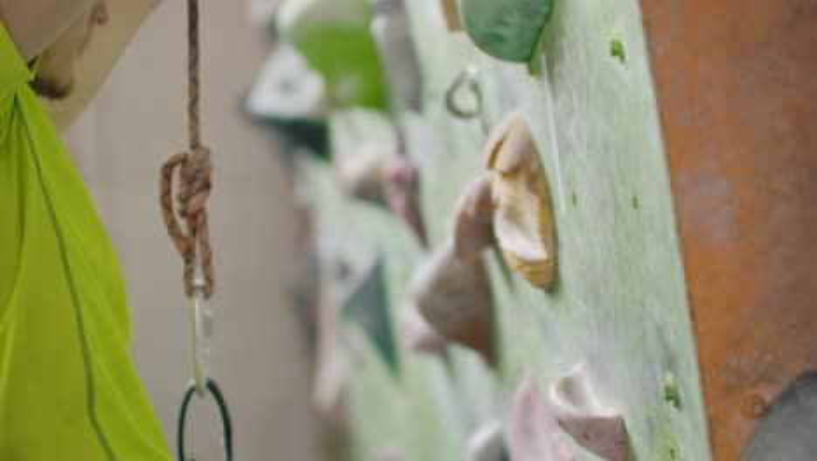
Looking at the rope knot and the metal ring anchor seen at x=456, y=89, the one that is larger in reality is the rope knot.
In real life, the tan climbing hold seen at x=522, y=203 is about 0.5 ft long.
Along its longest axis, the metal carabiner seen at x=201, y=337 measures 0.4 ft.
The actual distance between the white climbing hold seen at x=454, y=299 and the metal ring anchor seen at x=456, y=89 is close to 0.8 ft.
Ranking the white climbing hold seen at x=454, y=299 and the rope knot by depth, the farther comes out as the white climbing hold.
